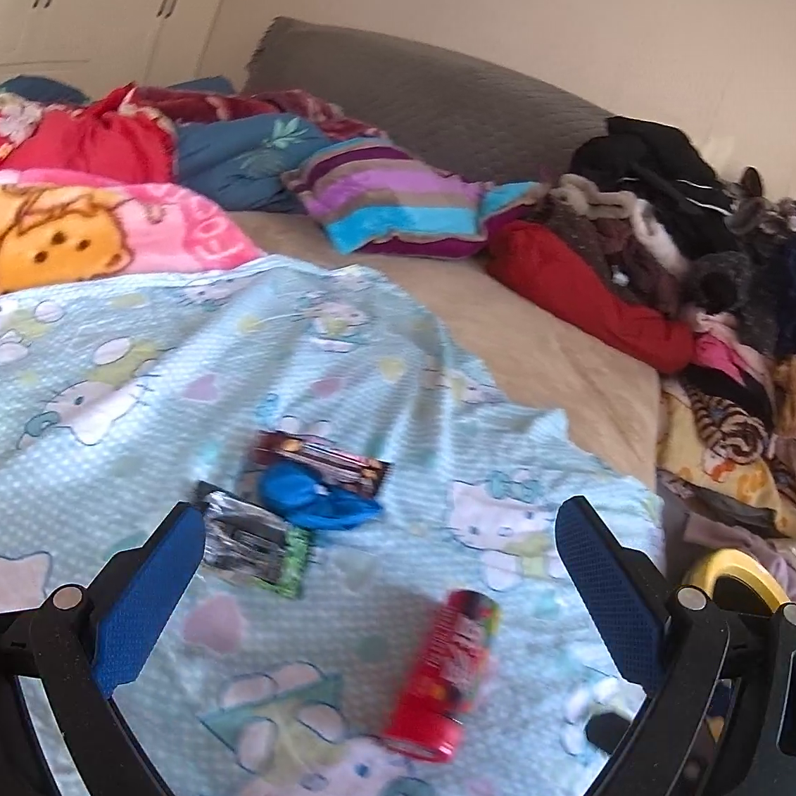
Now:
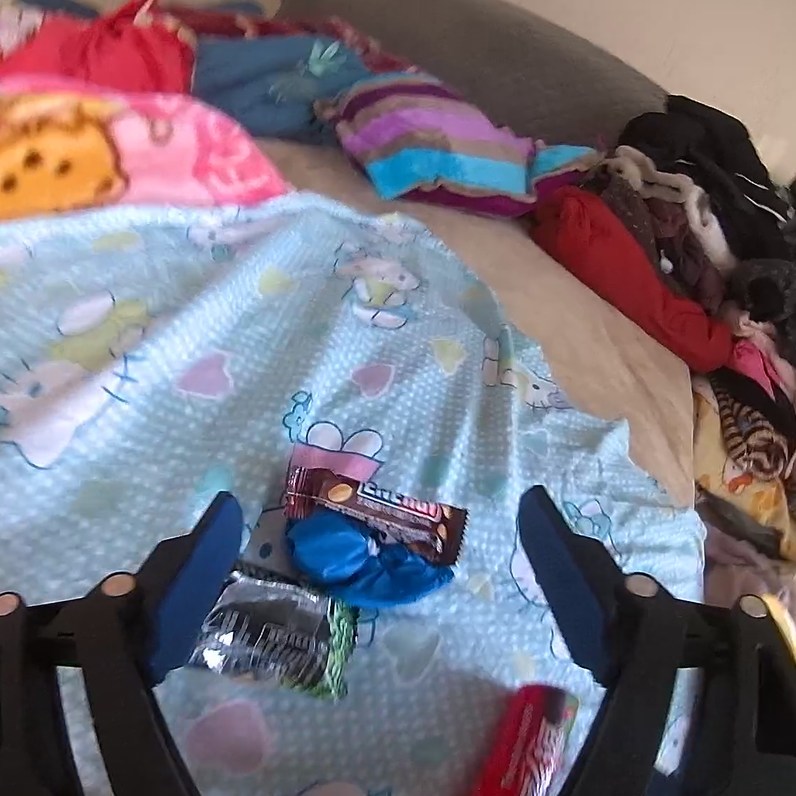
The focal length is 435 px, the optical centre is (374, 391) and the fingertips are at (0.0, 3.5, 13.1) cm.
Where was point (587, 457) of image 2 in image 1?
[517, 438]
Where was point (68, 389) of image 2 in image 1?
[102, 399]
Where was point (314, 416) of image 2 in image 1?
[281, 412]
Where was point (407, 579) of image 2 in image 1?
[346, 509]
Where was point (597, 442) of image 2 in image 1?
[527, 425]
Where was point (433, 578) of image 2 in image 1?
[371, 516]
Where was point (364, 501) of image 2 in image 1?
[309, 451]
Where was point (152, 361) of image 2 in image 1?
[163, 378]
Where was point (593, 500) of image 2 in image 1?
[523, 469]
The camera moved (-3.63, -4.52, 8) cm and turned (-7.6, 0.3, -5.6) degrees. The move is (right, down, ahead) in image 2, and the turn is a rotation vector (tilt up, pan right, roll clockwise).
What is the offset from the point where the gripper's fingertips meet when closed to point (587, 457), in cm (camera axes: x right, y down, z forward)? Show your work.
In image 1: (517, 438)
Lens distortion: too large to triangulate
Depth ≈ 29.7 cm
Right of the camera ≈ 16.1 cm
Down from the camera ≈ 5.0 cm
From the fingertips = (right, down, depth) - fingertips = (16.1, 5.0, 29.7) - (0.0, 3.5, 13.1) = (16.1, 1.5, 16.6) cm
Would the fingertips close on that exact spot? no
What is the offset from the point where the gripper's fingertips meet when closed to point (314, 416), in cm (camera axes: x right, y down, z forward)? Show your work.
In image 1: (281, 412)
Lens distortion: small
With the camera's turn undone = (281, 412) rotated by (7.6, -0.3, 5.6) degrees = (279, 345)
Shift in y = 345 - 416 = -71 px
Pixels from centre = 345 - 391 = -46 px
Depth = (focal length * move down - pixels from centre * move ahead) / shift = (435 * (-4.52) - (-46) * 8) / (-71) = (-1966.2 - (-368)) / (-71) = -1598.2 / (-71) = 22.5 cm
Right of the camera = (x - centre x) * depth / focal length = (314 - 374) * 22.5 / 435 = -3.1 cm
Down from the camera = (y - centre y) * depth / focal length = (416 - 391) * 22.5 / 435 = 1.3 cm
From the fingertips = (right, down, depth) - fingertips = (-3.1, 1.3, 22.5) - (0.0, 3.5, 13.1) = (-3.1, -2.2, 9.4) cm
Would the fingertips close on that exact spot? no
